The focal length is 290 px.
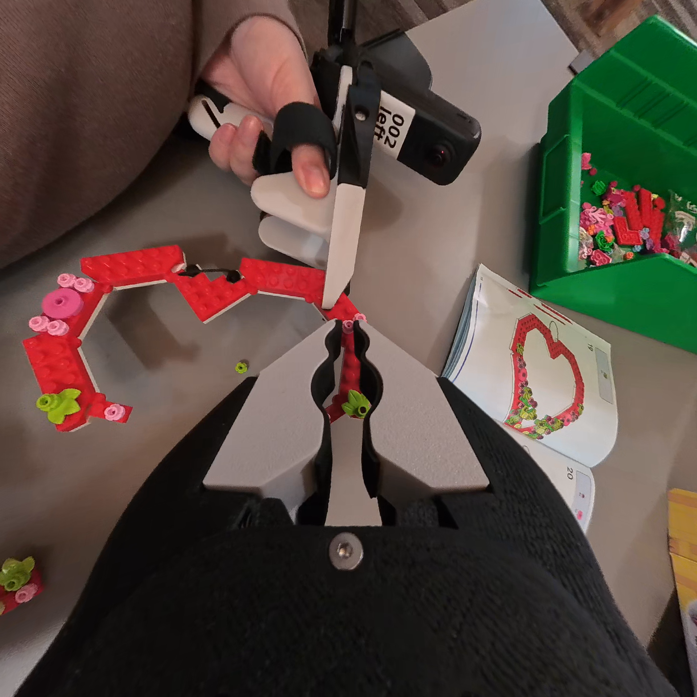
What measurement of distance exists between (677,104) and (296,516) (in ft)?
1.582

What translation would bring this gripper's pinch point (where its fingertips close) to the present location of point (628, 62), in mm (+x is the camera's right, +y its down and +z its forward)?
(240, -231, 97)

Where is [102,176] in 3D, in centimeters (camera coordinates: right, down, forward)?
(-13.5, -9.4, 16.1)

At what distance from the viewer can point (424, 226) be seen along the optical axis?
0.262 m

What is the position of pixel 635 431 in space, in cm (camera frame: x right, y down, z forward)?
(28.5, 8.2, 29.1)

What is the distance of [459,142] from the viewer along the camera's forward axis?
0.205m

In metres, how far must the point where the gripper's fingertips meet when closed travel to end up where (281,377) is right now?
0.065

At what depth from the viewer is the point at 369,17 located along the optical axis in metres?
1.270

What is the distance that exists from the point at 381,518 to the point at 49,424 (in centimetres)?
21.5

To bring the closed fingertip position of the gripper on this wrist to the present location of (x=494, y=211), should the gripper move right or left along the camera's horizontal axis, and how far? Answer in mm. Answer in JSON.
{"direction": "right", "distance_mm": 144}

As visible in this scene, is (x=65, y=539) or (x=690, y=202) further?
(x=690, y=202)

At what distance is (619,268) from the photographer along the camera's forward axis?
7.93 inches

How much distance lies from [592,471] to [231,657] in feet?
1.115

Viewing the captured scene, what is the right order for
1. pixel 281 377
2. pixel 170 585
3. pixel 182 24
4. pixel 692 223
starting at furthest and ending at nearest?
pixel 692 223, pixel 182 24, pixel 281 377, pixel 170 585

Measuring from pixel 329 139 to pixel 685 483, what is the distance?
0.454m

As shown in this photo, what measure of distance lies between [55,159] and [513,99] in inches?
16.16

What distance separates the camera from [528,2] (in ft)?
1.164

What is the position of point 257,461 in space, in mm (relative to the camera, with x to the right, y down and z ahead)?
(-22, 27, 70)

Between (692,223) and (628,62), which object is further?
(692,223)

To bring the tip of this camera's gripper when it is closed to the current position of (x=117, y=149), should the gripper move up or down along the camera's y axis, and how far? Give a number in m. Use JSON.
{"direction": "up", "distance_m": 0.093}

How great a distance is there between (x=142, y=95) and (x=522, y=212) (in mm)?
319

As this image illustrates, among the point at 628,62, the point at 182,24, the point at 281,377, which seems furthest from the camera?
the point at 628,62

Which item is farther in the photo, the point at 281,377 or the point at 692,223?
the point at 692,223

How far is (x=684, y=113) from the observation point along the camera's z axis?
0.276 m

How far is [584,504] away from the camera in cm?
25.0

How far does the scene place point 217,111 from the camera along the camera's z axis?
0.176 metres

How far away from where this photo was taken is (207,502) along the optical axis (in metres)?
0.061
